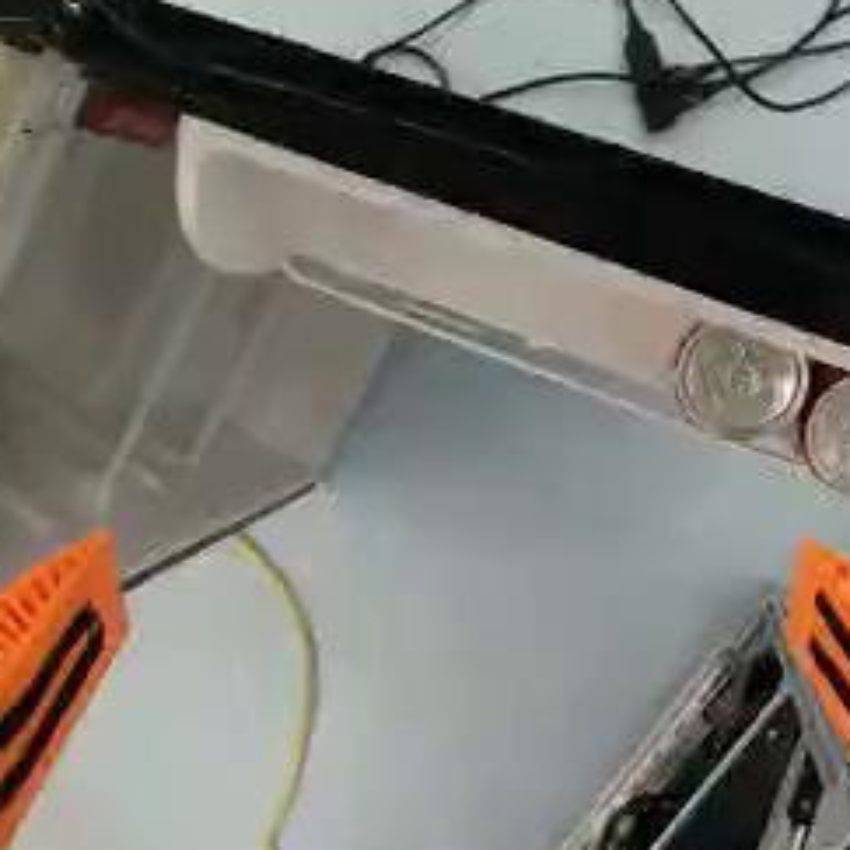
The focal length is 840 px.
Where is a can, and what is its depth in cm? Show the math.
Location: (739, 386)
Endpoints: (678, 365), (794, 404)
Span in pixels = √((794 - 678)² + (404 - 365)²) = 122 px
Physical span ≈ 5.1 cm
Distance = focal length · physical span / span in pixels = 840 · 5.1 / 122 = 35.1 cm
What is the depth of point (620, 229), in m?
0.298
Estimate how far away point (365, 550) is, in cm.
119.6
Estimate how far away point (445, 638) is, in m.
1.177
